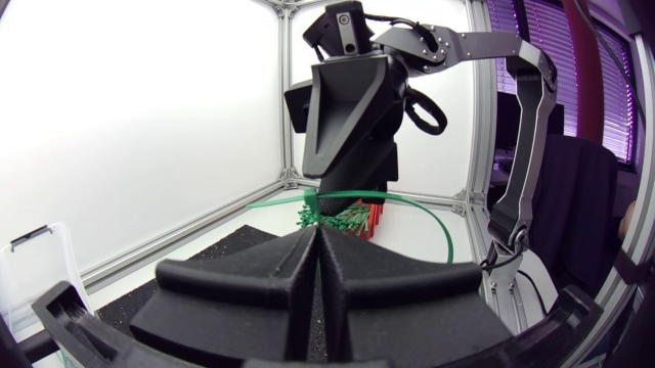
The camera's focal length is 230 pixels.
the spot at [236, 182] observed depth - 74.4 cm
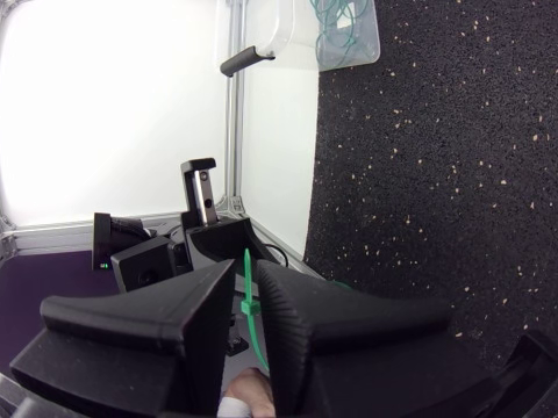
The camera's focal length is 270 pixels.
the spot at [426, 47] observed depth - 23.5 cm
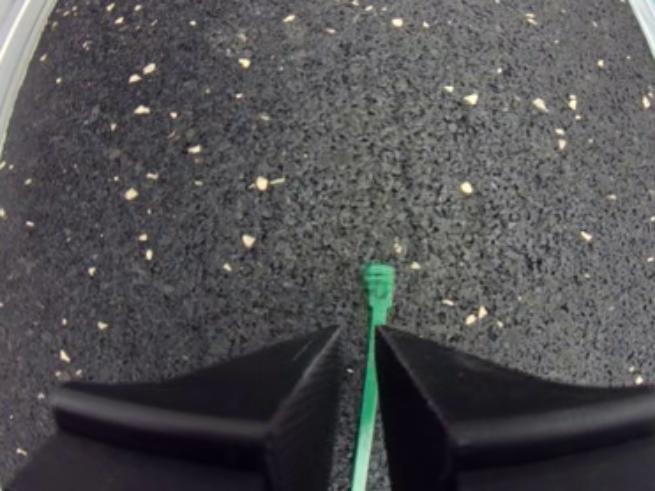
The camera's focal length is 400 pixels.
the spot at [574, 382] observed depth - 12.7 cm
